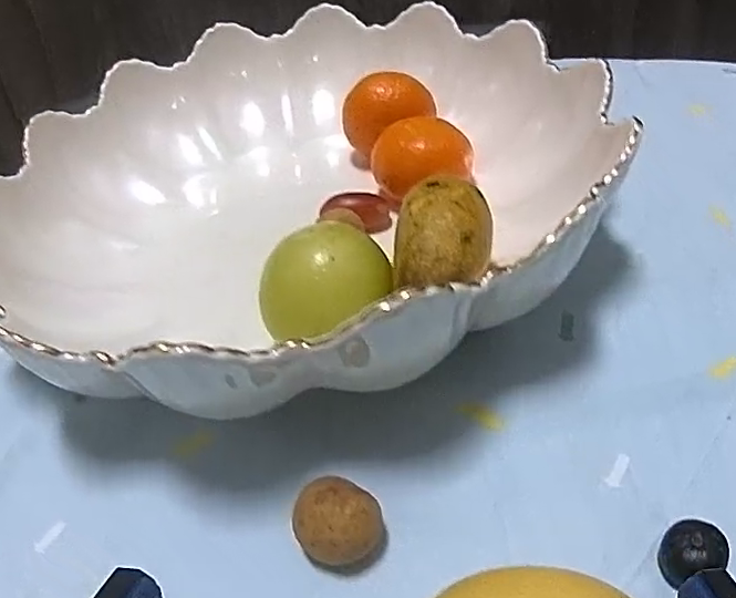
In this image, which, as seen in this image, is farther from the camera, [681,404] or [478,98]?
[478,98]

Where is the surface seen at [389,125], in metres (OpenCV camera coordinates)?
(0.009, -0.080, 0.308)

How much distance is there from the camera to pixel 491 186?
0.313 m

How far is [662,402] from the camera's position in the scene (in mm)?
217

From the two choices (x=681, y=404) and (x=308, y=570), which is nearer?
(x=308, y=570)

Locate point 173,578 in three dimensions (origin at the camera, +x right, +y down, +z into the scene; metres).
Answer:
(-0.061, 0.084, 0.190)

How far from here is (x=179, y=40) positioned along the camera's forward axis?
64.8cm

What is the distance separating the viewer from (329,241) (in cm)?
22.6

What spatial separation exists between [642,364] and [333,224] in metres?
0.121

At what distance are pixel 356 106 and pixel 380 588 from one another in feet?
0.742

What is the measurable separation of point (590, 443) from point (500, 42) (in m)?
0.216

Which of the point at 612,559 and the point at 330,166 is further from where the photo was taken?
the point at 330,166

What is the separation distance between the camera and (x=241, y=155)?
36.5 centimetres

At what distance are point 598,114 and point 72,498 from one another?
250 millimetres

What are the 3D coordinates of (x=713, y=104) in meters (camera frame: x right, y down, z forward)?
(0.212, -0.129, 0.377)

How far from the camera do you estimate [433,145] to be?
0.962ft

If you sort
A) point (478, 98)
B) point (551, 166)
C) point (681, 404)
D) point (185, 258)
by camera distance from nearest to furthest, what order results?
point (681, 404) < point (551, 166) < point (185, 258) < point (478, 98)

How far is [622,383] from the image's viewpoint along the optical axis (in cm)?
22.6

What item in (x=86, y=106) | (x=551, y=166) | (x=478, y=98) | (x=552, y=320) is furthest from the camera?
(x=86, y=106)

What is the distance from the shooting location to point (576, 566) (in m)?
0.177

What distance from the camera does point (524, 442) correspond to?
21.3cm

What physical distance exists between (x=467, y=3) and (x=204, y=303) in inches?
20.04

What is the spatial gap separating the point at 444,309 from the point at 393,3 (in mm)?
560
